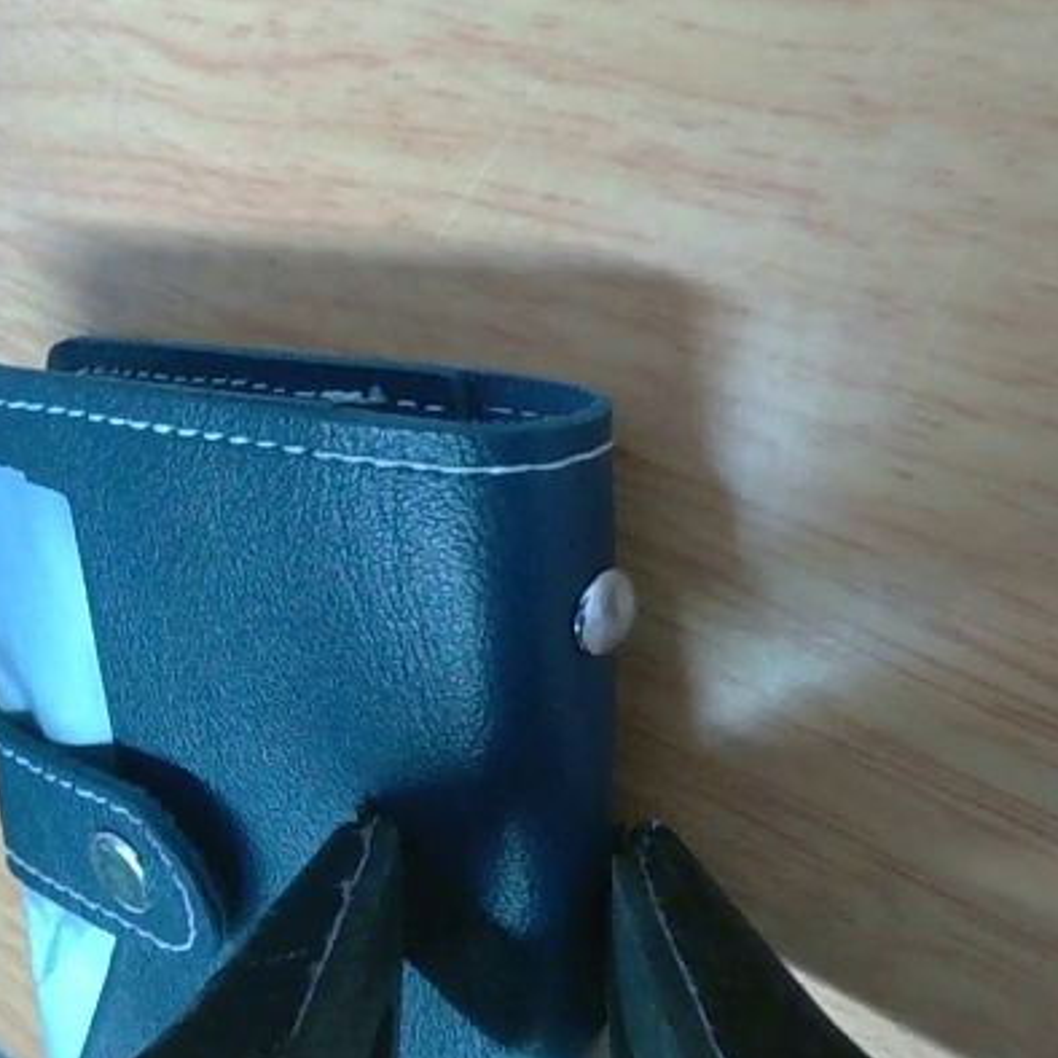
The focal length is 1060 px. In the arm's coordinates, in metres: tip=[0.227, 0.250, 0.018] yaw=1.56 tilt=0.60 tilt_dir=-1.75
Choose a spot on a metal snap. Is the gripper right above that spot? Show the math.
Metal snap: pixel (119, 871)
Where the gripper would land: (504, 877)
Error right in the picture ≈ -0.038 m
Error up in the picture ≈ -0.008 m
Picture right, in the arm's axes = (cos(yaw), sin(yaw)) = (cos(1.56), sin(1.56)) = (0.011, 1.000)
Picture up, in the arm's axes = (-sin(yaw), cos(yaw)) = (-1.000, 0.011)
Move = error right · picture right + error up · picture up = -0.038 · (0.011, 1.000) + (-0.008) · (-1.000, 0.011) = (0.008, -0.038) m
Target = tip + move = (0.227, 0.250) + (0.008, -0.038) = (0.235, 0.212) m
Distance to move = √(0.008² + (-0.038)²) = 0.039 m
Lined up (within 0.02 m)? 0.039 ≥ 0.02, so no
